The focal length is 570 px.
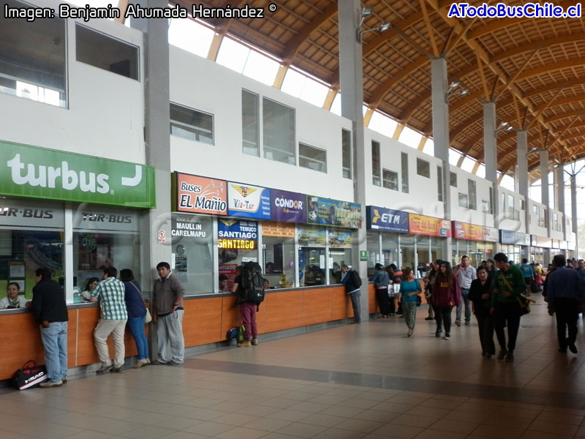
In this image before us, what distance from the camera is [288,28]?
21.6 m

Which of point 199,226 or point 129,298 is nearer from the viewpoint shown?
point 129,298

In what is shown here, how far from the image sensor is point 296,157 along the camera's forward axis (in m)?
12.6

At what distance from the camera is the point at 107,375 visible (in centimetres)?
774

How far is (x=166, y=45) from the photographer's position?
9.30 meters

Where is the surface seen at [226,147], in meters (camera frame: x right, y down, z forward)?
(-1.22, -1.33, 10.49)

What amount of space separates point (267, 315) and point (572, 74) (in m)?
27.5

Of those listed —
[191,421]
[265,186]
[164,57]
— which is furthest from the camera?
[265,186]

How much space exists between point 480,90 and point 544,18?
7.28 m

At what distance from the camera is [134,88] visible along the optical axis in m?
8.76

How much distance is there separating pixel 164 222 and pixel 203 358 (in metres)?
2.24

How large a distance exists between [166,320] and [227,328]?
1.71m

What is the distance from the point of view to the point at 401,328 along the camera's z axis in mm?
12680

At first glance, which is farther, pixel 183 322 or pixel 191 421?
pixel 183 322

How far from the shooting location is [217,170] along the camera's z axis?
10.2 metres

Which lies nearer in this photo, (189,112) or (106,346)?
(106,346)

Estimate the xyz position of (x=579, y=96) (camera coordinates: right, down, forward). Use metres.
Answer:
(16.85, -7.19, 33.44)

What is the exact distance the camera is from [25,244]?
7.37m

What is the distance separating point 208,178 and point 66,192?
9.26ft

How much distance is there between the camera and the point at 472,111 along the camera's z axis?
115 feet

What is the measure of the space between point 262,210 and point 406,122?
22114mm

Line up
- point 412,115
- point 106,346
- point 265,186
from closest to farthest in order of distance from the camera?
point 106,346
point 265,186
point 412,115

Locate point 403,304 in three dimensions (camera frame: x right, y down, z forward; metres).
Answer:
(2.22, 1.69, 11.39)
